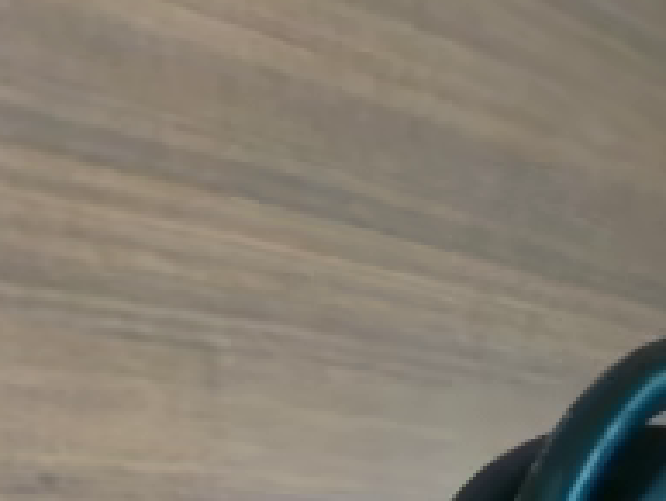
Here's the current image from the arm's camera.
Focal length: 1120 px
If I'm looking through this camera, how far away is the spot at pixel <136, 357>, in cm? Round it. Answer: 33 cm.
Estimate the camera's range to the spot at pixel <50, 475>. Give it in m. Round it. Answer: 0.31 m.
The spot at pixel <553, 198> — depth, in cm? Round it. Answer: 45 cm.
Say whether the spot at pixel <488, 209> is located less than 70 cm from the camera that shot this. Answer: Yes.
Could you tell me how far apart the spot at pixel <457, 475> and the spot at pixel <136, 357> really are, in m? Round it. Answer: 0.12 m.
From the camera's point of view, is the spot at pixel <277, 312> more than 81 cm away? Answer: No.
